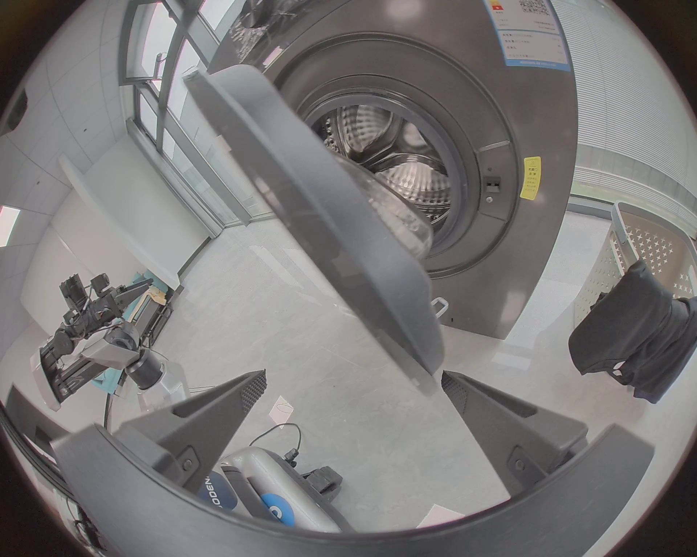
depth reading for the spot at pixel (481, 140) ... 151 millimeters.
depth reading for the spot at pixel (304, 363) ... 688 millimeters.
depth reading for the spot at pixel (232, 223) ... 2810 millimeters.
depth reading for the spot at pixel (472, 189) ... 207 millimeters.
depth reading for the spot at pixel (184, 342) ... 1242 millimeters.
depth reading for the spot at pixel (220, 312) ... 1242 millimeters.
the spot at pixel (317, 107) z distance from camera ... 208 millimeters.
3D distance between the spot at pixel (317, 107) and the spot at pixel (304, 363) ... 758 millimeters.
